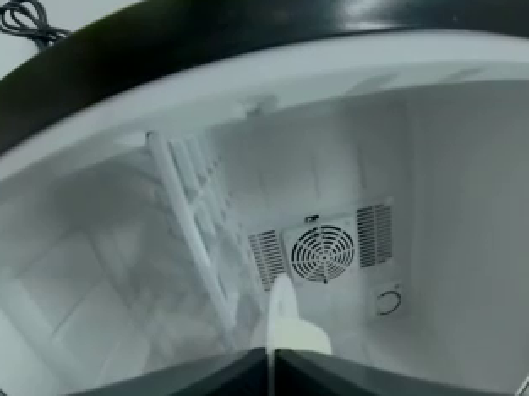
The range from the camera to the round fan grille is 30.9 cm.
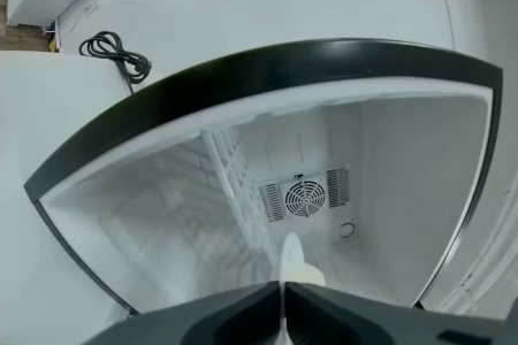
The range from the camera to the round fan grille is 33.8 cm.
